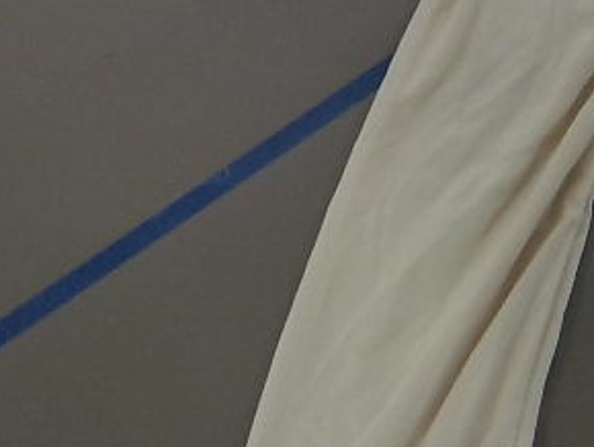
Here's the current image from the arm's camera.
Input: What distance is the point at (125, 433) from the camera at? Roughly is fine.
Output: 364 mm
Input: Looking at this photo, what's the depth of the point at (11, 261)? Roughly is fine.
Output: 385 mm
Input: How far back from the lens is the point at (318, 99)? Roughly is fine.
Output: 406 mm
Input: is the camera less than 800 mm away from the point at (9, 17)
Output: Yep
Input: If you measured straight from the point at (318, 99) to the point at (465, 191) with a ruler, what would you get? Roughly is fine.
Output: 73 mm
